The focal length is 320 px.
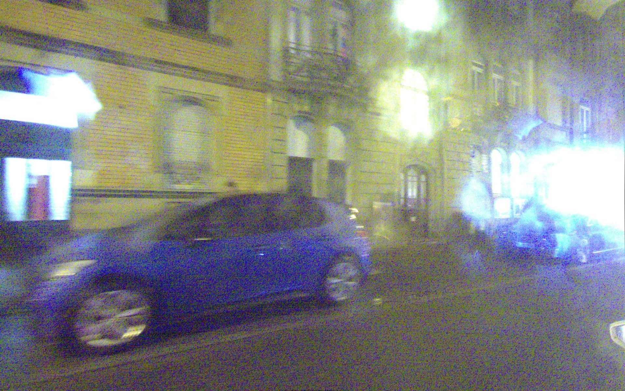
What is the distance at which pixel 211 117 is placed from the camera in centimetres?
754

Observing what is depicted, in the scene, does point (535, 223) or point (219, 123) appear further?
point (535, 223)

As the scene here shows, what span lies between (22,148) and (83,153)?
0.95 m

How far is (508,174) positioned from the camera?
13.7 metres

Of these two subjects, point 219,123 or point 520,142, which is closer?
point 219,123

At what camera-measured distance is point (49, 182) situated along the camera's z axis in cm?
610

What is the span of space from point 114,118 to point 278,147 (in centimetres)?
354

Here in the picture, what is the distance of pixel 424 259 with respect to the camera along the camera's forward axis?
798cm

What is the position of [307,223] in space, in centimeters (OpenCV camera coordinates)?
(-11, 34, 439)

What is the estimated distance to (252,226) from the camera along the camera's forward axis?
12.6ft

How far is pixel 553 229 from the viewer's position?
8023mm

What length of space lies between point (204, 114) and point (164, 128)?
3.15 feet

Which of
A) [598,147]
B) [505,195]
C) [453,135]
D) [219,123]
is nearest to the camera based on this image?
[219,123]

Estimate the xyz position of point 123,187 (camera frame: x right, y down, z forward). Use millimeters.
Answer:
(-3783, -204, 6347)

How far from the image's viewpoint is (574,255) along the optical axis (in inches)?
309

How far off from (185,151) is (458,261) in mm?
6868

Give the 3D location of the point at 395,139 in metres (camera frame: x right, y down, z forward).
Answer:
(2.59, -1.80, 10.26)

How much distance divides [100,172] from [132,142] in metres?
0.83

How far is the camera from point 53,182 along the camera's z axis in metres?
6.12

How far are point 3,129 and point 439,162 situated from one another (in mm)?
11538

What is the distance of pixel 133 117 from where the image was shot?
6559 mm

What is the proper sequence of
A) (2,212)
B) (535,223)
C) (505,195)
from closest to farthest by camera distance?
(2,212)
(535,223)
(505,195)

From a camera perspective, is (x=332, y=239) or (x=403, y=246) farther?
(x=403, y=246)
